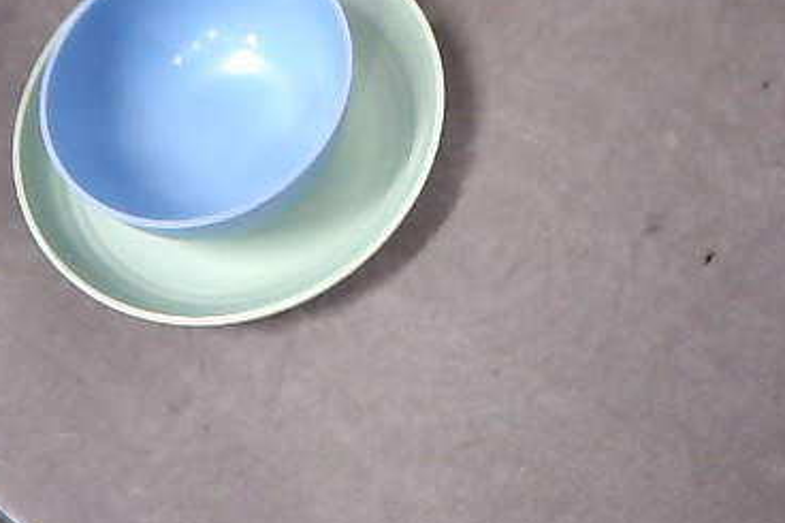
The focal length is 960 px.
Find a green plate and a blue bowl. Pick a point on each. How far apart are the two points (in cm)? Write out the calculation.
Green plate: at (389, 112), depth: about 43.2 cm
Blue bowl: at (197, 84), depth: about 45.0 cm
Difference in the image plane: about 8.9 cm
Depth difference = 45.0 - 43.2 = 1.8 cm
Straight-line distance = sqrt(difference in the image plane^2 + depth difference^2) = sqrt(8.9^2 + 1.8^2) = 9.1 cm
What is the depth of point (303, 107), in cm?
42.9
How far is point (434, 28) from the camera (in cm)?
45.3
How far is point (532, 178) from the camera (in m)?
0.416
